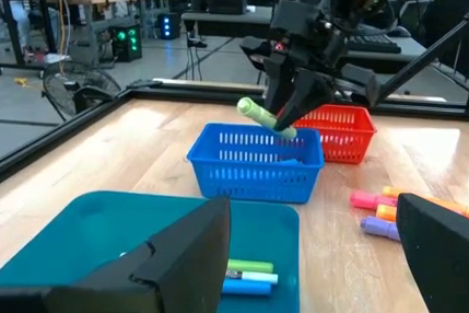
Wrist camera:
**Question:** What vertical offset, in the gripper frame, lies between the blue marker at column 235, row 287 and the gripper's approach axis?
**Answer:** In the gripper's frame, the blue marker at column 235, row 287's up/down displacement from the approach line is 153 mm down.

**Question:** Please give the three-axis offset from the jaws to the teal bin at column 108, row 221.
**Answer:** To bring the fingertips to the teal bin at column 108, row 221, the gripper must move 162 mm to the left, 116 mm down and 175 mm forward.

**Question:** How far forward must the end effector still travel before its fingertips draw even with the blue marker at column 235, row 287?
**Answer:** The gripper's remaining advance to be level with the blue marker at column 235, row 287 is 136 mm.

